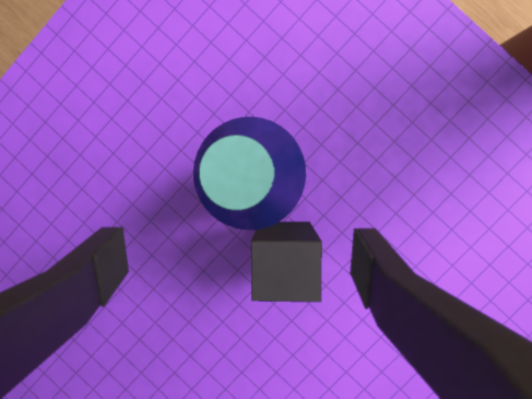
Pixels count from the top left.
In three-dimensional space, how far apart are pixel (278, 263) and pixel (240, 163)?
0.104 meters
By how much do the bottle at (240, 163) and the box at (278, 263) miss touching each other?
0.011 meters
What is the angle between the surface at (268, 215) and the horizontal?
62 deg
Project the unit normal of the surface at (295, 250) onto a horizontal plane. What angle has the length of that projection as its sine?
0 deg
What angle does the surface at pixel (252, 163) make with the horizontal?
0 deg
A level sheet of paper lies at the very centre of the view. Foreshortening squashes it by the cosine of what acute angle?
5 deg
